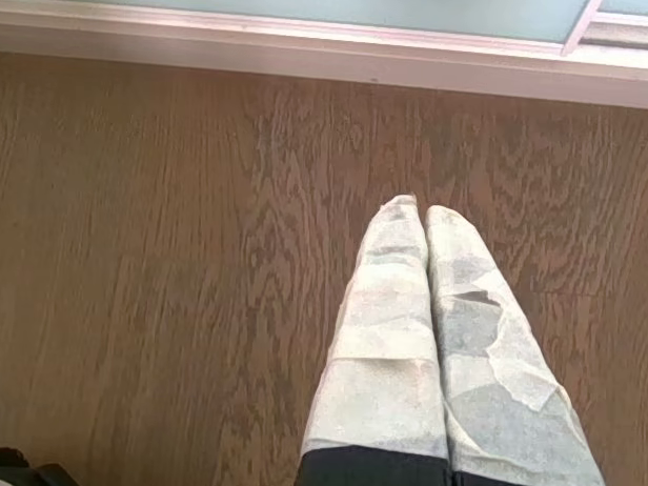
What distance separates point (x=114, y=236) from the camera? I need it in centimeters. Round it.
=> 74 centimeters.
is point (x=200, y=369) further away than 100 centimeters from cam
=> Nope.
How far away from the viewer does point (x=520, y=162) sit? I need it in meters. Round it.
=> 0.74 meters.
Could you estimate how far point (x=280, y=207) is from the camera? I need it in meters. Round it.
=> 0.74 meters.
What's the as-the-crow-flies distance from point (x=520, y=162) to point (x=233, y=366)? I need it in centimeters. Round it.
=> 38 centimeters.
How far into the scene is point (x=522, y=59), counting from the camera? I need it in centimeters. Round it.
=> 71 centimeters.
